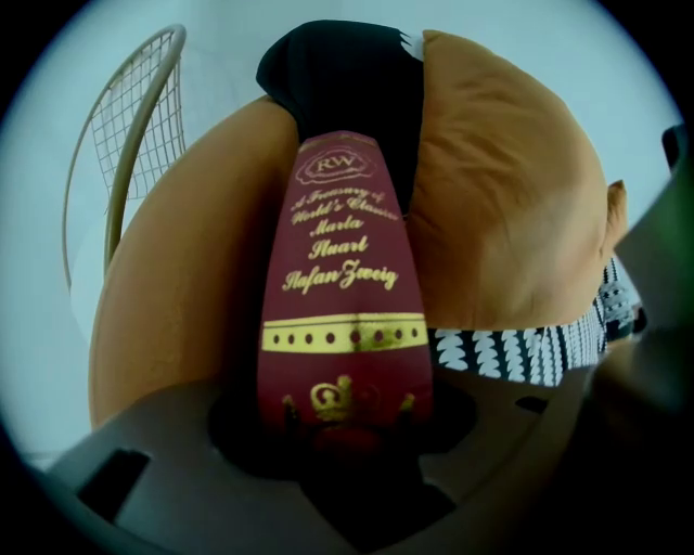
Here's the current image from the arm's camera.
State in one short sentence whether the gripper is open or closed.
The gripper looks open, with its jaws spread apart.

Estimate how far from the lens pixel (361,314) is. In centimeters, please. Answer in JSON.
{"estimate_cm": 4.2}

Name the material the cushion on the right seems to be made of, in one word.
Fabric

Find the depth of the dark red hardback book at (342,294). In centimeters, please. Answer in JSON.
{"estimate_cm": 4.4}

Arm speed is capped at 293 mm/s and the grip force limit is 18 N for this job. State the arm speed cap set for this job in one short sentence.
The arm speed is capped at 293 mm/s.

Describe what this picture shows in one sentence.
A wide-angle wrist view shows a dark red book with gold lettering standing upright in front of brown and black cushions, with a curved frame strung with netting on the left and a pale background.

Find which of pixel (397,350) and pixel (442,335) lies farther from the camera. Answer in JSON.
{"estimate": "pixel (442,335)"}

